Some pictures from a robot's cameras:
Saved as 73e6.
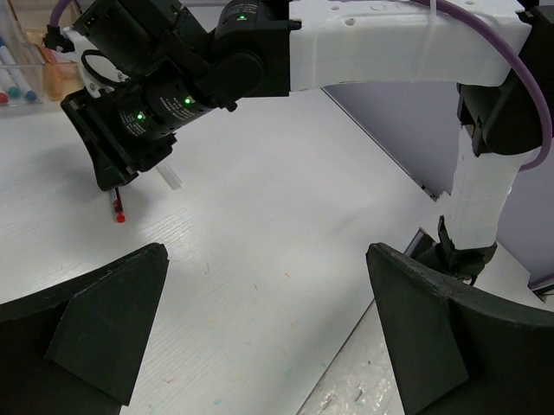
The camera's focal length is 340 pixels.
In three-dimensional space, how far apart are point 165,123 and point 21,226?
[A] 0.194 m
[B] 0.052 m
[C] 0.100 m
[A]
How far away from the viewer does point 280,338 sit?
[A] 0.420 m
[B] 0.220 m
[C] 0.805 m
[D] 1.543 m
[A]
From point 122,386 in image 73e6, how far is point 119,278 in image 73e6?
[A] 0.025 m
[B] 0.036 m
[B]
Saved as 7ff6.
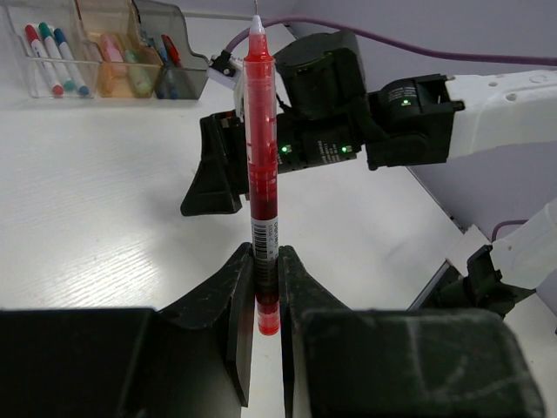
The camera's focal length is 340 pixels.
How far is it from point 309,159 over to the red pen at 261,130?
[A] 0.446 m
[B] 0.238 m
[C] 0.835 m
[B]
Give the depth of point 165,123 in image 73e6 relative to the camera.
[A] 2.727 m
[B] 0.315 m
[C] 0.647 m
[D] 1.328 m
[B]
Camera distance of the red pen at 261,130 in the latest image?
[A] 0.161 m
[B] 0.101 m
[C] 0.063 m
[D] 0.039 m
[B]
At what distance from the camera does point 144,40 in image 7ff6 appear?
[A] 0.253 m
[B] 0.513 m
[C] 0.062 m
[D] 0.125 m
[B]
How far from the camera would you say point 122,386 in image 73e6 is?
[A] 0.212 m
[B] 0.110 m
[B]
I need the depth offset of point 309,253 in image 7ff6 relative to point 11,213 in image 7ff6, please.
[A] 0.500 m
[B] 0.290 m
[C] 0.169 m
[C]
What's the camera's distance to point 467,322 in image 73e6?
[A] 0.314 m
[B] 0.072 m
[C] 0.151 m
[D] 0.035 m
[B]
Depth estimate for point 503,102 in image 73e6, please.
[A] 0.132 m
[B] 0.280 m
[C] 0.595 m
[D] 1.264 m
[B]
